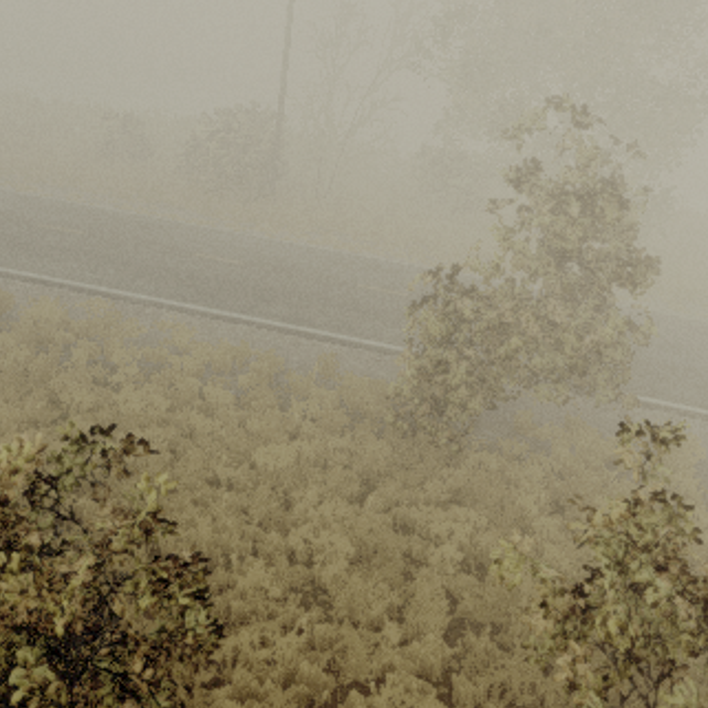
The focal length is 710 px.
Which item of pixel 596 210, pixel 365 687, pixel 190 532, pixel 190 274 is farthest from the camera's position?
pixel 190 274

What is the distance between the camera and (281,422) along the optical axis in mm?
13420

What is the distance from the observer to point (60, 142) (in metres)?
35.0

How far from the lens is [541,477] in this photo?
39.9 ft

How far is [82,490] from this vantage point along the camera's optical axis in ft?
36.5

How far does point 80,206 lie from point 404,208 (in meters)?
13.1

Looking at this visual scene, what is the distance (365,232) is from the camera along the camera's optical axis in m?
26.0

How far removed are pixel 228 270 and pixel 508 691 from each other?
47.9 feet

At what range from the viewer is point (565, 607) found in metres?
5.33

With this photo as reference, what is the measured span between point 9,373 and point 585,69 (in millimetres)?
18755

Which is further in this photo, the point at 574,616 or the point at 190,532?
the point at 190,532

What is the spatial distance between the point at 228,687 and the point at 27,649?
357 cm

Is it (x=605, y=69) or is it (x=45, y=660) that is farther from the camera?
(x=605, y=69)

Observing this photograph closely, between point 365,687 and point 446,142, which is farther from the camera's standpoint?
point 446,142

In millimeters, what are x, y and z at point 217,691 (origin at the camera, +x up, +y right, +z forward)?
(-3607, -1447, 7769)

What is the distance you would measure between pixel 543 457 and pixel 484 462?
1.19 meters

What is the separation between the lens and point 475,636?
29.2ft

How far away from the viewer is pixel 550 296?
13.1 m

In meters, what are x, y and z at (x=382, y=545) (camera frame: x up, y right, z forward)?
(-2.64, 0.42, 9.84)

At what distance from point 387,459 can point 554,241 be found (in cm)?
474

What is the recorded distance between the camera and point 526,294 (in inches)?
464

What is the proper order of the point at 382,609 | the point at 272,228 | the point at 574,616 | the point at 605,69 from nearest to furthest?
the point at 574,616
the point at 382,609
the point at 605,69
the point at 272,228
